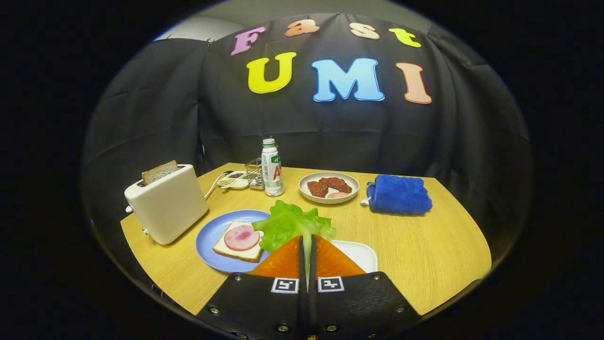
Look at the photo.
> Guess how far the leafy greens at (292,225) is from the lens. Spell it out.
sixteen centimetres
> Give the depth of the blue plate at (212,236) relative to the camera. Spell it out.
twenty-seven centimetres
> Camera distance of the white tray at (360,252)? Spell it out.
twenty-four centimetres
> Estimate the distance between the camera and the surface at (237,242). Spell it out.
twenty-five centimetres
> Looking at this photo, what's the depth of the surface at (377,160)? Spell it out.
seventy centimetres
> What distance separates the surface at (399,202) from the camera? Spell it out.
thirty-four centimetres
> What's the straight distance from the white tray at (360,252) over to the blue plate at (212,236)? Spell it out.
thirty-two centimetres
